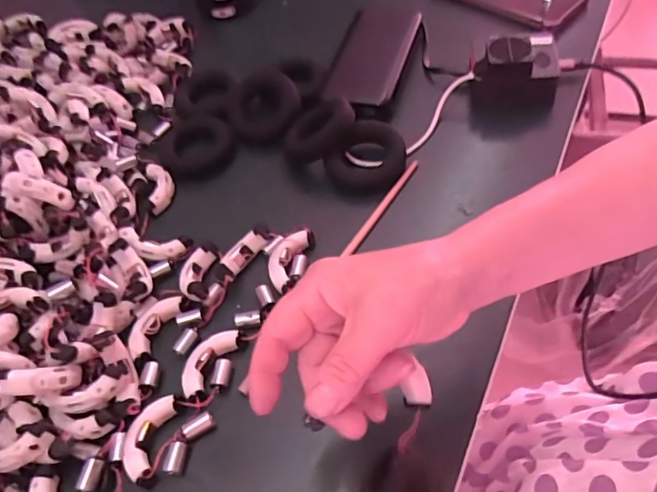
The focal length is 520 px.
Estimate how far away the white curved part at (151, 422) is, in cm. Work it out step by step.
Opposite edges: (171, 394), (136, 483)
Physical span: about 6.3 cm
Span in pixels = sqrt((171 - 136)^2 + (483 - 394)^2) = 96 px
Distance = focal length * physical span / span in pixels = 520 * 6.3 / 96 = 34.1 cm
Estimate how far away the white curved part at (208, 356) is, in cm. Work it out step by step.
Opposite edges: (237, 330), (184, 396)
Physical span: about 6.1 cm
Span in pixels = sqrt((237 - 184)^2 + (396 - 330)^2) = 85 px
Distance = focal length * physical span / span in pixels = 520 * 6.1 / 85 = 37.3 cm
